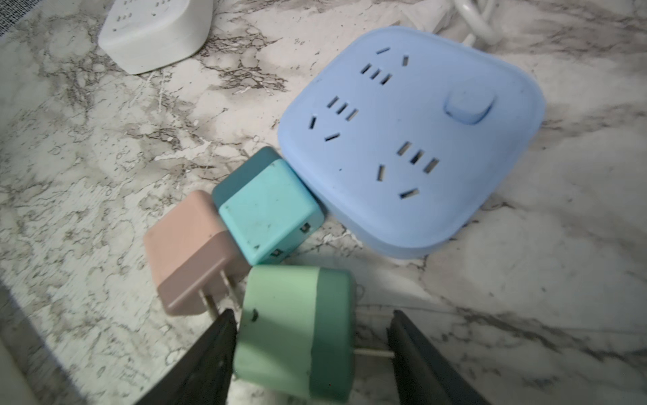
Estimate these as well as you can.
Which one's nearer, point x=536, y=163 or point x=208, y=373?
Point x=208, y=373

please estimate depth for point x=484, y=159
8.8 cm

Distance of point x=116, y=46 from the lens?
19.8 cm

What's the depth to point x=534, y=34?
13.7 cm

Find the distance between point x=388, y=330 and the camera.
9.8 cm

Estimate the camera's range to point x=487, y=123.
9.2 cm

